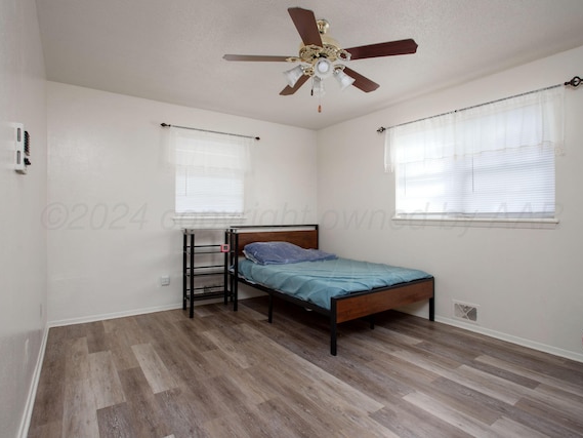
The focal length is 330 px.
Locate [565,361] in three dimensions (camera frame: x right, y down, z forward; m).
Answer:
(2.20, 1.14, 2.58)

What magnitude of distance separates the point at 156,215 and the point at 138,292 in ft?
3.05

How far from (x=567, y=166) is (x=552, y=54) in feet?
3.17

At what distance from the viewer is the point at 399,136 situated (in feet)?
13.1

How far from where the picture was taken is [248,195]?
15.5 ft

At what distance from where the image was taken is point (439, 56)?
9.19 ft

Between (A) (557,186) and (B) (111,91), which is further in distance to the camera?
(B) (111,91)

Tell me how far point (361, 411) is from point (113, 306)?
3.05 metres

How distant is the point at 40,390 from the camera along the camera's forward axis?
223 centimetres

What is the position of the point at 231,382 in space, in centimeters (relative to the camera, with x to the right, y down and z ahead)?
(-42, 115, 233)

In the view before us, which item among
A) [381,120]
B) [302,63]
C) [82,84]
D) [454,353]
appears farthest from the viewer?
[381,120]

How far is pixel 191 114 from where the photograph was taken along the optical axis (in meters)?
4.27

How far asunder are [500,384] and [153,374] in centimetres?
248

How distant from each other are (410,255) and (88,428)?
3.33 metres

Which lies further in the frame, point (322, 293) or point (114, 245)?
point (114, 245)

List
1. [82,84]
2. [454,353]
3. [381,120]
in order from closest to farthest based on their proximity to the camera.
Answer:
[454,353] → [82,84] → [381,120]

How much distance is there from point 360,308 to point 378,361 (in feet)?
1.52

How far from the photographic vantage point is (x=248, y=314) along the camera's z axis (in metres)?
3.96

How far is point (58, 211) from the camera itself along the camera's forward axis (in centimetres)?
352

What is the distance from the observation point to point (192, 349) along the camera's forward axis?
2.90 meters

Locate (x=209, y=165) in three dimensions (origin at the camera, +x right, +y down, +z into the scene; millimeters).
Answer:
(-1072, -701, 4359)

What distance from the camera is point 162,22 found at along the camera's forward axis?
2.39 meters

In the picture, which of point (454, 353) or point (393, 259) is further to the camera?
point (393, 259)
